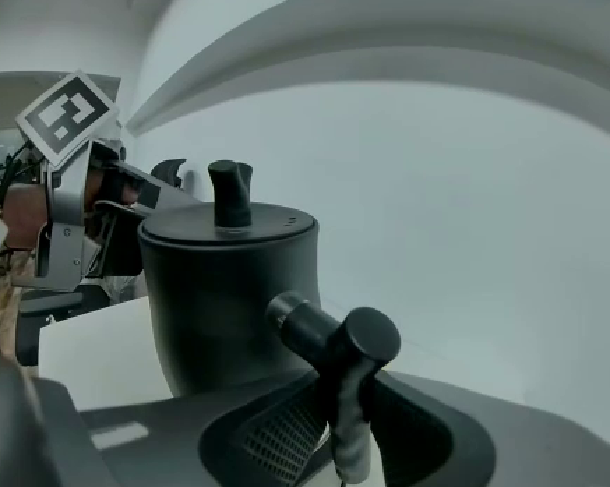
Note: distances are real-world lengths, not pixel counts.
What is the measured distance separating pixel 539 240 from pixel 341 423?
0.415m

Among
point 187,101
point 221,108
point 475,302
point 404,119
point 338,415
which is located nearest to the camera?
point 338,415

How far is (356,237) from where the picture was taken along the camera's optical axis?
0.469 m

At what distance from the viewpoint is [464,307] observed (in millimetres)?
320

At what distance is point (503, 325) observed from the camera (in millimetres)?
267

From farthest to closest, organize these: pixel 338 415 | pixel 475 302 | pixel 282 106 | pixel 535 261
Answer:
pixel 282 106 > pixel 475 302 > pixel 535 261 > pixel 338 415

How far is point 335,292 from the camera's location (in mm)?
525

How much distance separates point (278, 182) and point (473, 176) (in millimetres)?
495

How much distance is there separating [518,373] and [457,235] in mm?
330

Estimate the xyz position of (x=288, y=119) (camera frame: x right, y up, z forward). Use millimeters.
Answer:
(-59, 351, 574)

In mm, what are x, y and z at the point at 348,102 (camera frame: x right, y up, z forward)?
(86, 334, 448)

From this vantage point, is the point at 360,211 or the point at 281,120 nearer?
the point at 360,211

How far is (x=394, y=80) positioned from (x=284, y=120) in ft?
1.059

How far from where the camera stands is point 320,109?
500 millimetres

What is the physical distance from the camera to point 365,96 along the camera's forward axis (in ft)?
1.375

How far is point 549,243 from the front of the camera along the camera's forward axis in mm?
209

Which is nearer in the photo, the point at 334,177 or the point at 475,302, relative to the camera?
the point at 475,302

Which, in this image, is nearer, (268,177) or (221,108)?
(268,177)

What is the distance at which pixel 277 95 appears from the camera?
0.597m

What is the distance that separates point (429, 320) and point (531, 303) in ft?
0.684

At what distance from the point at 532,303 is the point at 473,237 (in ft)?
0.564

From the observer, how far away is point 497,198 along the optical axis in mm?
269

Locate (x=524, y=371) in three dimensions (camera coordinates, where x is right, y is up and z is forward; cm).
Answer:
(42.9, -25.7, 23.0)
